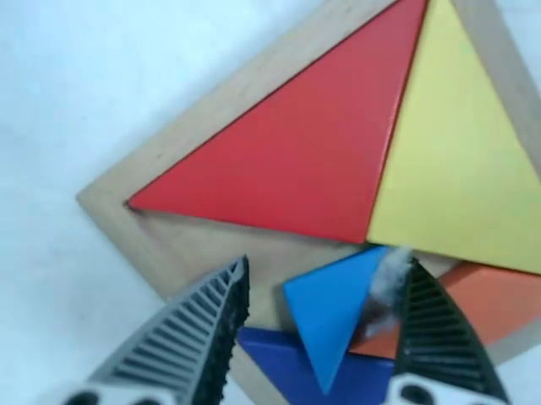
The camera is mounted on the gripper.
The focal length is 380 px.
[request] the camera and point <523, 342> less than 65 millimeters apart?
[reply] no
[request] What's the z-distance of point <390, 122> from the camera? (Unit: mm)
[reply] 104 millimeters
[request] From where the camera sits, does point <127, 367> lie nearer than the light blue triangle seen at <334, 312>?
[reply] yes
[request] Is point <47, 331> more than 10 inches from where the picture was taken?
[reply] no
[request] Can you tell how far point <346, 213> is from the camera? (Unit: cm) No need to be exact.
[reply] 11 centimeters
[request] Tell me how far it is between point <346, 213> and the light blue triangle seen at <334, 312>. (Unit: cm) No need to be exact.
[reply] 3 centimeters
